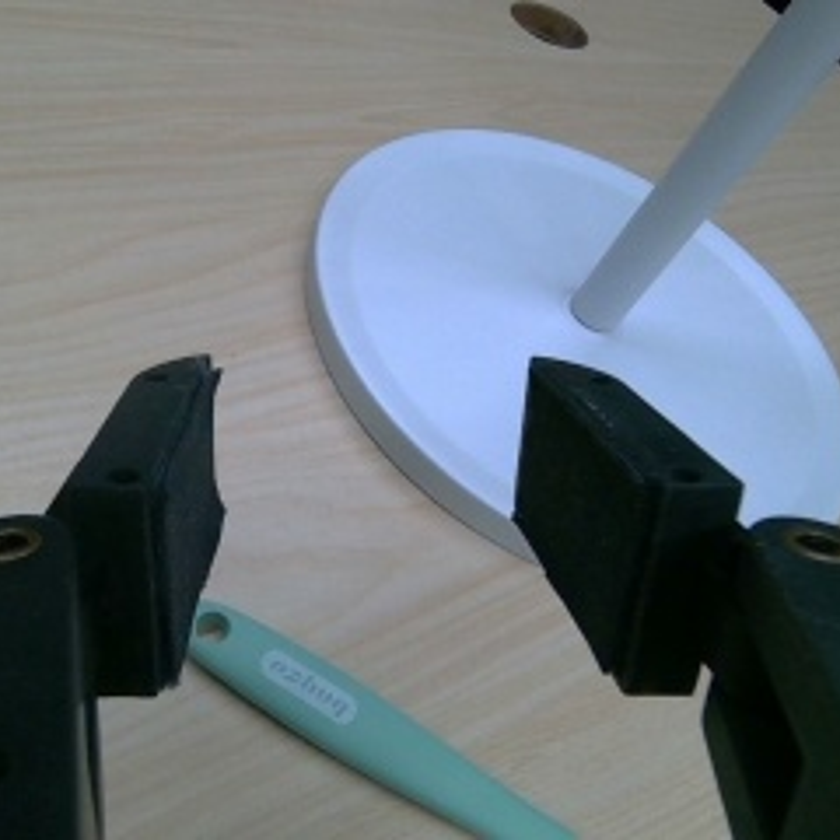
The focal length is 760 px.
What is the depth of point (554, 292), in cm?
27.9
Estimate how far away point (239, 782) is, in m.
0.166
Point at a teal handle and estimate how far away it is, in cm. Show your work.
Position in the image: (274, 673)
Endpoints: (355, 769), (394, 707)
Span in the image = √((394 - 355)² + (769 - 707)²) = 73 px
Real span ≈ 1.6 cm
Distance from the camera = focal length · real span / span in the image = 760 · 1.6 / 73 = 16.7 cm
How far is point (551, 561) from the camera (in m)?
0.102
